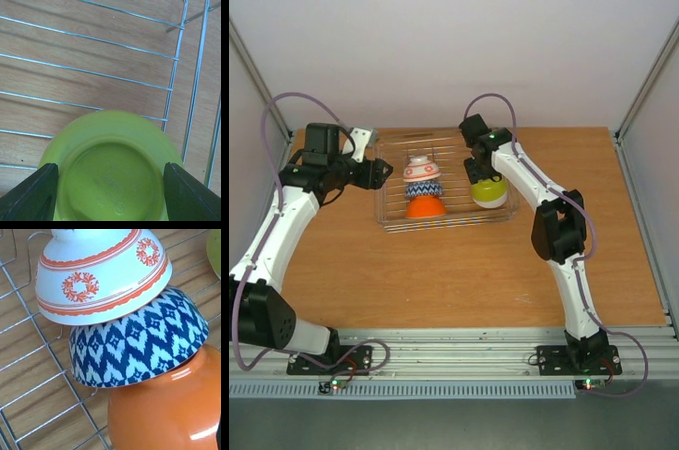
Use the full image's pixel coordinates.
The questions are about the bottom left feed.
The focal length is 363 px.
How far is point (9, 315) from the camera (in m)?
0.36
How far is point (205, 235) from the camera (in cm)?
45.0
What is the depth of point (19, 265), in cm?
38.8
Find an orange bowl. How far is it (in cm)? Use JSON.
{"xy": [179, 419], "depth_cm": 23.1}
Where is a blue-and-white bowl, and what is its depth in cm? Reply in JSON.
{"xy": [141, 340], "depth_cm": 24.4}
